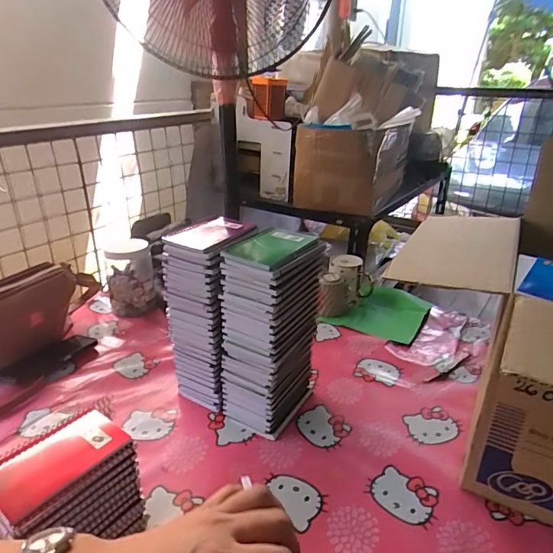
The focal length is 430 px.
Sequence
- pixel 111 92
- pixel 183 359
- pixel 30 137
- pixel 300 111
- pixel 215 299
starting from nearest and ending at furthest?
pixel 215 299 < pixel 183 359 < pixel 30 137 < pixel 300 111 < pixel 111 92

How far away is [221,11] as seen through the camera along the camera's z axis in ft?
2.453

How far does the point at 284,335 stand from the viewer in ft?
1.963

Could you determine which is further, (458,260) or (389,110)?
(389,110)

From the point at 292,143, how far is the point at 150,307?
560 mm

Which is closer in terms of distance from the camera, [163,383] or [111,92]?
[163,383]

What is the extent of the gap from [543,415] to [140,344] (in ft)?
2.306

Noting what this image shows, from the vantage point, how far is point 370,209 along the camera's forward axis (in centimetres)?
107.9

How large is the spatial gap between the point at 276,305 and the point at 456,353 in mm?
460

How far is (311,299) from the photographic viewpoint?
2.135 feet

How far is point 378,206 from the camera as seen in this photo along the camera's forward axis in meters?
1.106

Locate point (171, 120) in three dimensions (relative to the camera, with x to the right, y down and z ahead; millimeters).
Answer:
(-287, -426, 1186)

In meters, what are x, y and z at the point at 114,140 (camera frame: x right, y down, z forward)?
(-0.394, -0.331, 1.055)

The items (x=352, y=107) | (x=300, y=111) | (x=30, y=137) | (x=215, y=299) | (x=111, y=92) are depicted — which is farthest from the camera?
(x=111, y=92)

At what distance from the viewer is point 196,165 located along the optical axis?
133.1cm

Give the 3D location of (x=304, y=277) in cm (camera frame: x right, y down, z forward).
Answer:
(3.9, 0.2, 60.2)

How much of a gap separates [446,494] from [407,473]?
0.053 meters

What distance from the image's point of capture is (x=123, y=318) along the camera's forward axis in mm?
964

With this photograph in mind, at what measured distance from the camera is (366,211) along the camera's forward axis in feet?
3.546

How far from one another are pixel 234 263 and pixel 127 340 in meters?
0.439

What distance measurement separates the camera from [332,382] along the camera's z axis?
769 mm

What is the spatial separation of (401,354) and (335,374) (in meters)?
0.145
